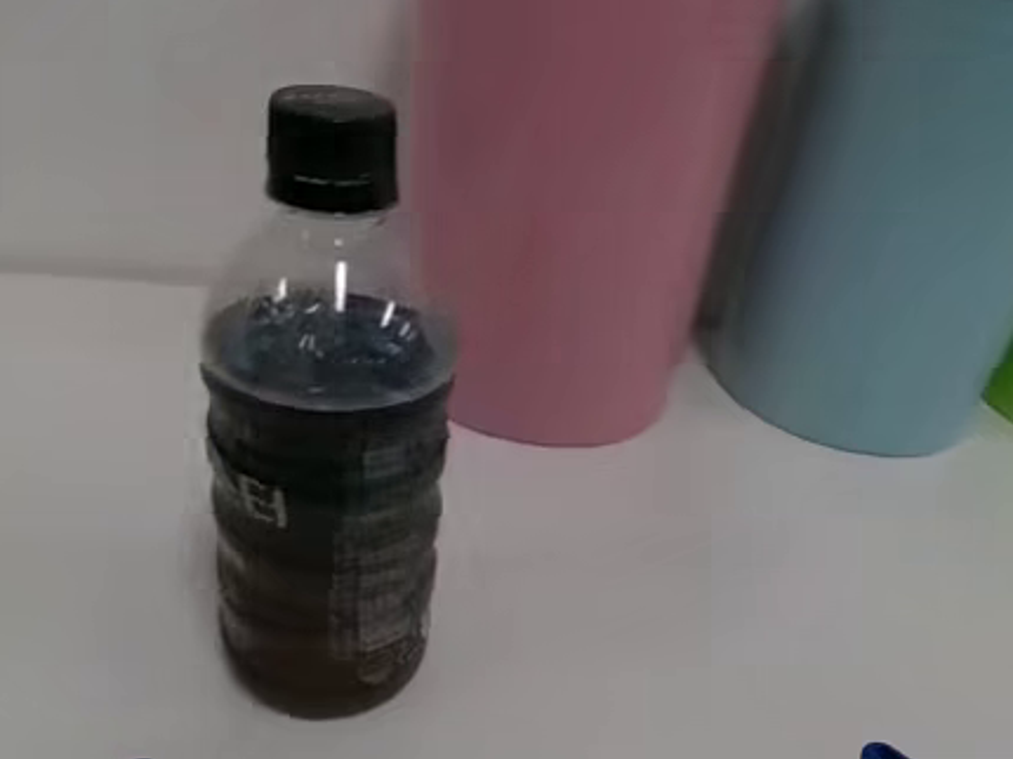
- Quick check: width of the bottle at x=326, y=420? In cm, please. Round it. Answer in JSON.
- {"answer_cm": 6}
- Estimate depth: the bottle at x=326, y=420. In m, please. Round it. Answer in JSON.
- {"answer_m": 0.23}
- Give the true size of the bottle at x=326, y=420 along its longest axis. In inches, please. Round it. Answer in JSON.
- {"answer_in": 7}
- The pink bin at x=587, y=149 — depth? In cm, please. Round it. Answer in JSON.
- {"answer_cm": 37}
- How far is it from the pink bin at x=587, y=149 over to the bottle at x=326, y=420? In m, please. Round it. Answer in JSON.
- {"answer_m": 0.20}
